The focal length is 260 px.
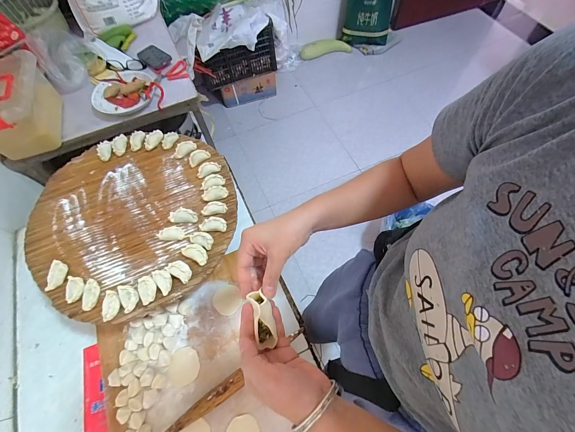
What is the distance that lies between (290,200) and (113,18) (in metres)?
1.119

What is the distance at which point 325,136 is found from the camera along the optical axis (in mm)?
1803

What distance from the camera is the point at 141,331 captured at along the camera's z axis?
22.48 inches

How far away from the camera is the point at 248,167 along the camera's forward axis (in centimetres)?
170.6

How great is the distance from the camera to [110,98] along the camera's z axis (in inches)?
34.79

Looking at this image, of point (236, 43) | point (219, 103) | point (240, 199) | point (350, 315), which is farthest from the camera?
point (219, 103)

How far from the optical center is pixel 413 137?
5.882ft

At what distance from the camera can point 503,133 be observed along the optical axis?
0.223 m

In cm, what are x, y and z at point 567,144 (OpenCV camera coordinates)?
(18.8, -4.8, 17.7)

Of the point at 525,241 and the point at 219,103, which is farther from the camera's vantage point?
the point at 219,103

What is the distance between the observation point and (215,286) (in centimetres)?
62.8

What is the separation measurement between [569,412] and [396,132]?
1.881 m

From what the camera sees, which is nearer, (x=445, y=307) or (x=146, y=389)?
(x=445, y=307)

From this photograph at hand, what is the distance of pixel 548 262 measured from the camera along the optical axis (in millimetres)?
183

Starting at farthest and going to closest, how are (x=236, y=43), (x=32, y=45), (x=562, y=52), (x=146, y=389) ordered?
(x=236, y=43)
(x=32, y=45)
(x=146, y=389)
(x=562, y=52)

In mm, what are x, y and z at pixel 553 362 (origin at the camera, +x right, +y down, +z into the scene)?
(171, 94, 171)

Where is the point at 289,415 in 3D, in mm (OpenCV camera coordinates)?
(1, 189, 251)

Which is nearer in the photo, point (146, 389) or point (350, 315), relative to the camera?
point (350, 315)

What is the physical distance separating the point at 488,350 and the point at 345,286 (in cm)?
29.7

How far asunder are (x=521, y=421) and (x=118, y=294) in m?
0.588

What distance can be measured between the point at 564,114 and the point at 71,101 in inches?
48.53

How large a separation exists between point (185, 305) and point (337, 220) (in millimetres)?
432

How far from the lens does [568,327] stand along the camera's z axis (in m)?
0.170
